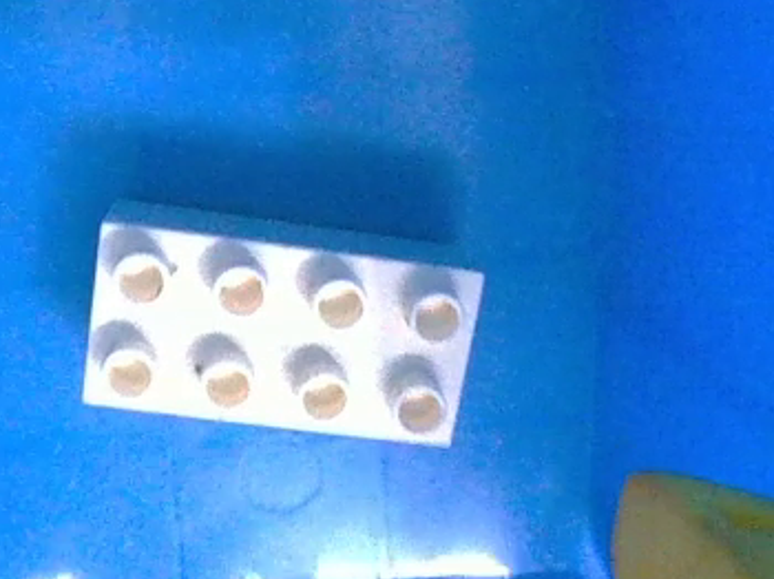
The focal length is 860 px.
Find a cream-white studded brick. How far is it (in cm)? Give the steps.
Position in the image: (284, 352)
Edges: (91, 307), (468, 358)
Apparent span = √((468 - 91)² + (358 - 307)²) = 380 px
Physical span ≈ 6.4 cm
Depth = focal length · physical span / apparent span = 860 · 6.4 / 380 = 14.5 cm
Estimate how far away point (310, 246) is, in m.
0.142
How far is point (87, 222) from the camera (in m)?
0.157
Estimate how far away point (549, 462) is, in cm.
16.9
